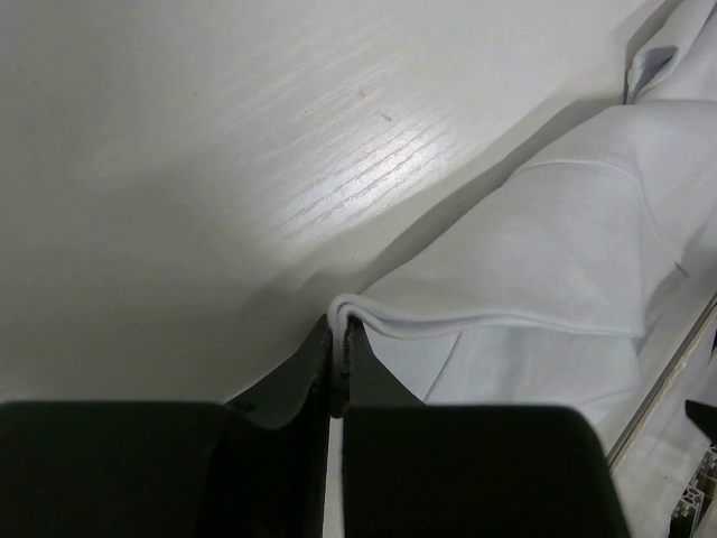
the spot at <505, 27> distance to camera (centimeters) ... 16.3
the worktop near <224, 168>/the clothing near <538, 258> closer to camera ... worktop
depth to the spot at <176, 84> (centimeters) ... 10.2
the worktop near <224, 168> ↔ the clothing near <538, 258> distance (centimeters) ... 12.2
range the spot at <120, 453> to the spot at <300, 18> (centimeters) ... 11.6
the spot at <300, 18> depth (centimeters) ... 11.5
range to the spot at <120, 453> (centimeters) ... 3.2
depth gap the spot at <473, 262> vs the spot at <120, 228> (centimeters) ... 5.9
